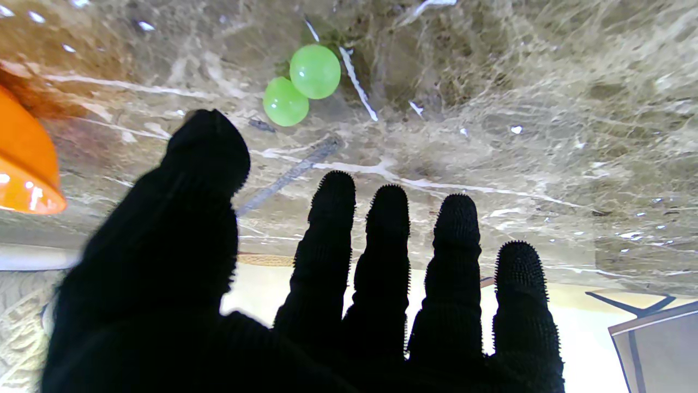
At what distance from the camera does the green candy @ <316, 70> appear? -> 11.0 centimetres
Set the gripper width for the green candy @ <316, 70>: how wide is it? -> 1.9 centimetres
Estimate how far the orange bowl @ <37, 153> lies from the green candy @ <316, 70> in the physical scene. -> 15.4 centimetres
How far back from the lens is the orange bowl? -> 14.9 centimetres
